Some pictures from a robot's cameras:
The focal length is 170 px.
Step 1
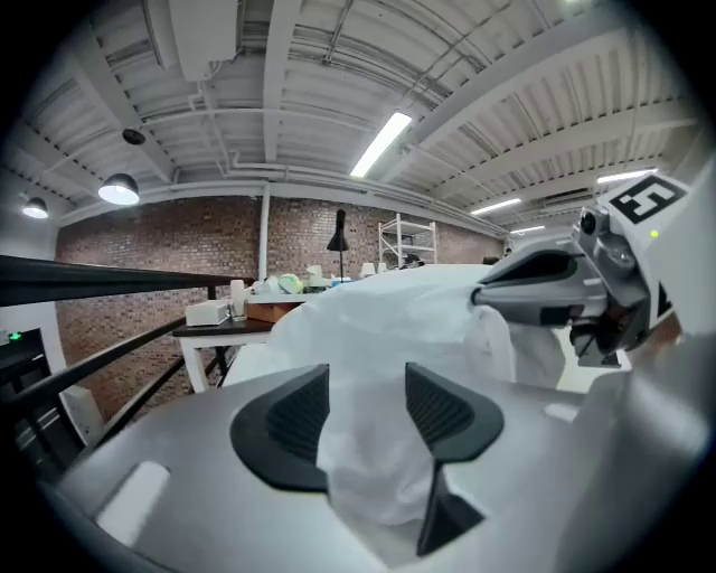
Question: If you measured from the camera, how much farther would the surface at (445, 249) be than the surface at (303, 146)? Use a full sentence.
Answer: The additional distance from the camera to the surface at (445, 249), beyond the surface at (303, 146), is 213 centimetres.

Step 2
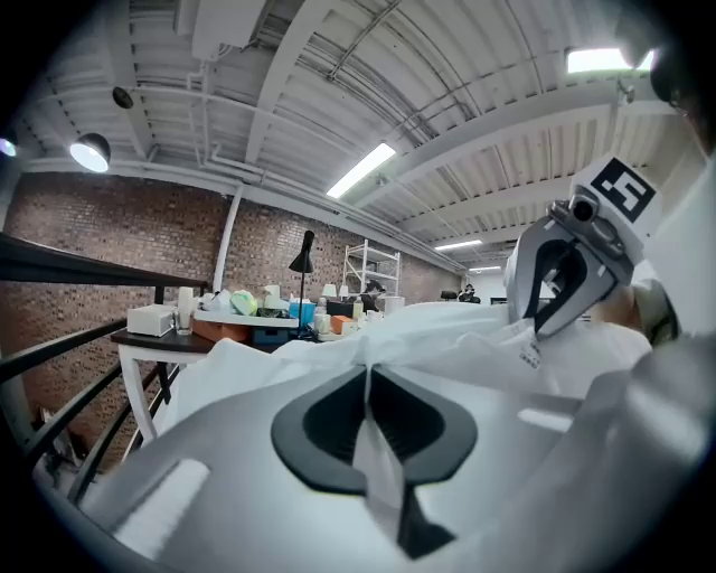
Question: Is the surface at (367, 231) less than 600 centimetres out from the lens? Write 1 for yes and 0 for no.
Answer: 1

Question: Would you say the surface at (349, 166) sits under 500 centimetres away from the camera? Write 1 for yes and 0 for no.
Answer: 1

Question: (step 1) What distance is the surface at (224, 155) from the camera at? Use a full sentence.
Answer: As far as I can tell, the surface at (224, 155) is 163 centimetres from the camera.

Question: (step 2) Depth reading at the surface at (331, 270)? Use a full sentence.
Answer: The distance from the camera to the surface at (331, 270) is 324 centimetres.

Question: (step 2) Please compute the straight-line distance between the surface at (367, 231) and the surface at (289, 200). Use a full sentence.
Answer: The vector from the surface at (367, 231) to the surface at (289, 200) has a length of 182 centimetres.

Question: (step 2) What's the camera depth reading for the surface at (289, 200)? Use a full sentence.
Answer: The surface at (289, 200) appears at a camera distance of 271 centimetres.

